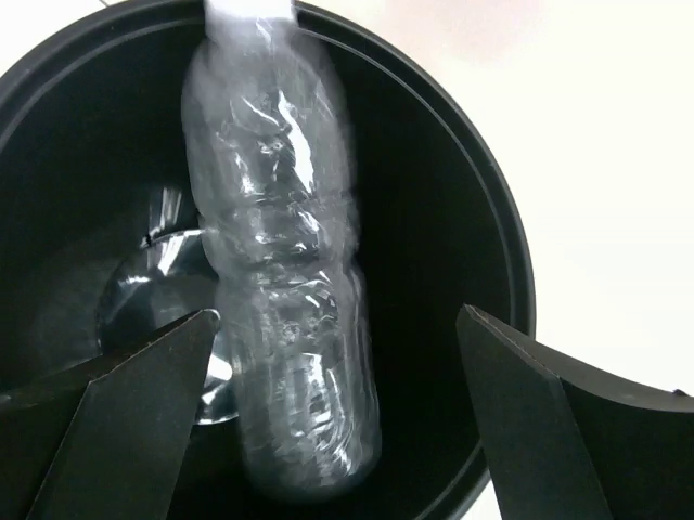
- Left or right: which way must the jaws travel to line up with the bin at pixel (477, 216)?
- Right.
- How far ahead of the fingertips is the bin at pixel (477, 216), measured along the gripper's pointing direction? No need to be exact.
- Approximately 9 centimetres.
